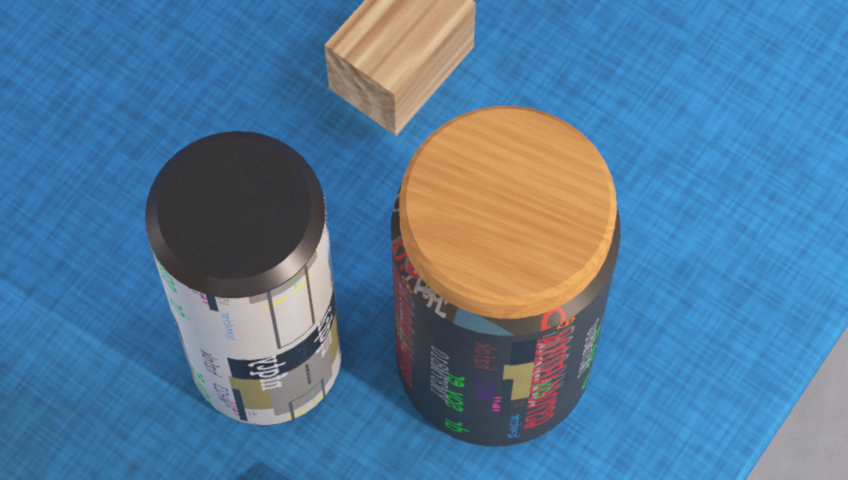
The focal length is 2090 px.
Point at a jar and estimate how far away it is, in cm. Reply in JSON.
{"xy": [501, 273], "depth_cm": 59.5}
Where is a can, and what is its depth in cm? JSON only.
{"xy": [248, 274], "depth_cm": 60.1}
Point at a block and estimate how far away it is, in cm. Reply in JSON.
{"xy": [398, 55], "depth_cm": 73.9}
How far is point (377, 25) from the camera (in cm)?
74.3
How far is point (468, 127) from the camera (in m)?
0.612
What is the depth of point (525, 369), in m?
0.640
